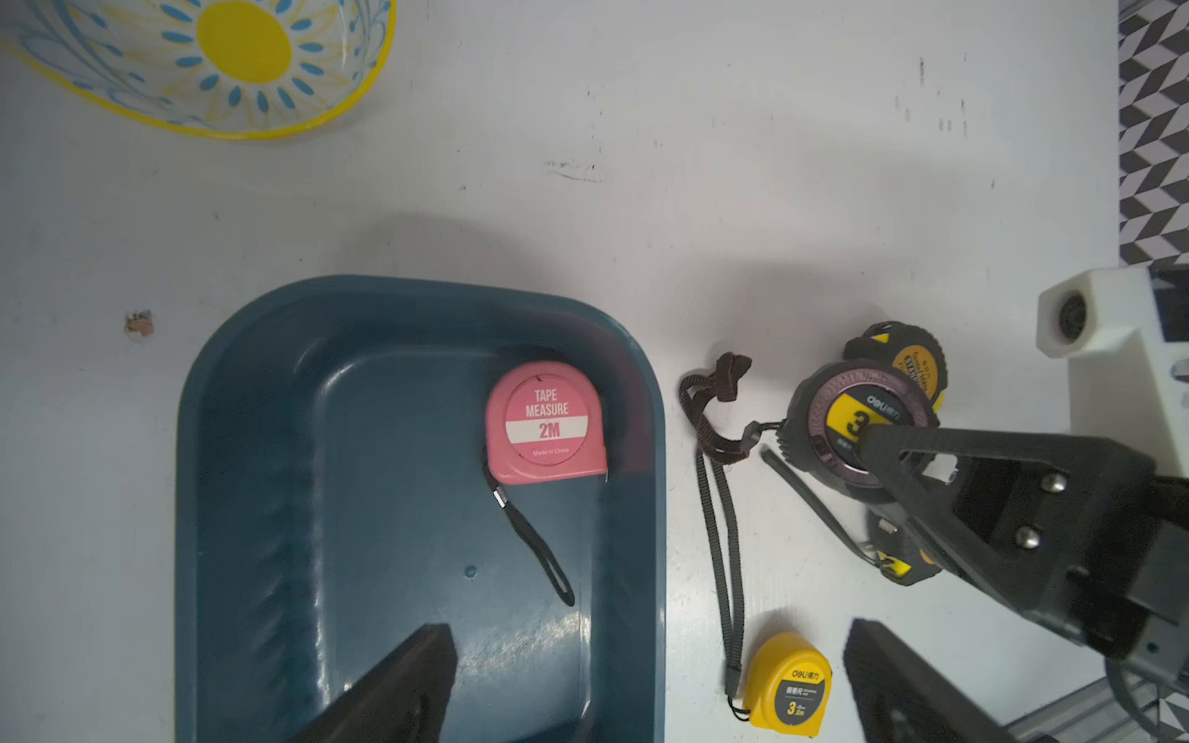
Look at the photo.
Tell me the width of the pink tape measure in the real world.
59 millimeters

Order the yellow label at pixel (914, 354) and the pink tape measure by distance to the camera: which is closest?
the pink tape measure

From where this photo was taken, how far away is the patterned bowl?
171 millimeters

